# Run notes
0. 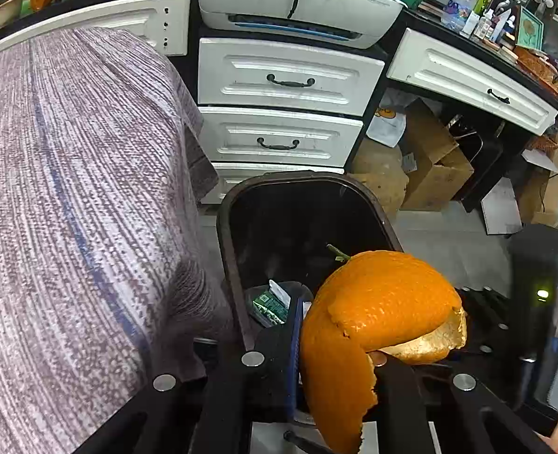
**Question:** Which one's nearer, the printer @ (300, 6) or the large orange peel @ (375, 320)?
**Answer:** I'd say the large orange peel.

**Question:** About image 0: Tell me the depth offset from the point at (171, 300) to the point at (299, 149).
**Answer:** Roughly 26.0 in farther from the camera.

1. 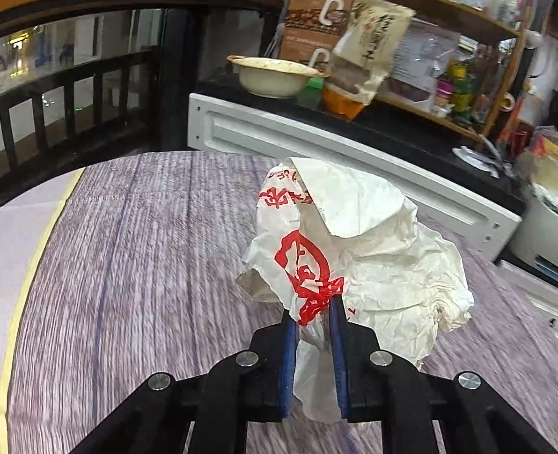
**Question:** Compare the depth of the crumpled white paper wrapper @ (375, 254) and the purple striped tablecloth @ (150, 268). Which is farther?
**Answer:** That would be the purple striped tablecloth.

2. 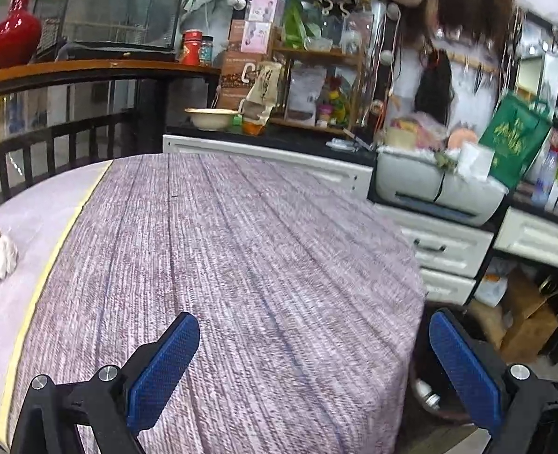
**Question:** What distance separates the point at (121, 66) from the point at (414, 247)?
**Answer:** ~44.7 in

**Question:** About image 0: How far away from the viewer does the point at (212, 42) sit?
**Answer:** It's 20.0 in away.

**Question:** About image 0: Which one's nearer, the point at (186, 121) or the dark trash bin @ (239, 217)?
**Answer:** I'd say the point at (186, 121).

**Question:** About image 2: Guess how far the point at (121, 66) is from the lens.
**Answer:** I'd say 28.5 in.

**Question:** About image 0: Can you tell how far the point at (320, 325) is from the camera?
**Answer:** Maybe 3.4 in.

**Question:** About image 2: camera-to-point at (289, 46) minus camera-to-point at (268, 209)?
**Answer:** By about 17.4 in.

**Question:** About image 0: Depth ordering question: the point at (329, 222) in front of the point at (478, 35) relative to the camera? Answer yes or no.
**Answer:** Yes.

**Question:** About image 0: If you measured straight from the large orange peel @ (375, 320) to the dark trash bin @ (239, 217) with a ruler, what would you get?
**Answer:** approx 12.3 in

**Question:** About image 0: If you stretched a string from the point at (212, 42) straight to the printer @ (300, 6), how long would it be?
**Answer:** I'd say 7.8 in.

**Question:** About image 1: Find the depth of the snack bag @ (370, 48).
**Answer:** Close to 17.9 in.

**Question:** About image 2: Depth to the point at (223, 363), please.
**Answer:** It's about 7.9 in away.

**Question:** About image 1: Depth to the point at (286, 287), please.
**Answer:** Roughly 4.3 in.

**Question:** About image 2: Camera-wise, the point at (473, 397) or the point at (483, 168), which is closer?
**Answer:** The point at (473, 397), by the look of it.

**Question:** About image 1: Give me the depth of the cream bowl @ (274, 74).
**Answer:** Depth: 20.5 in.

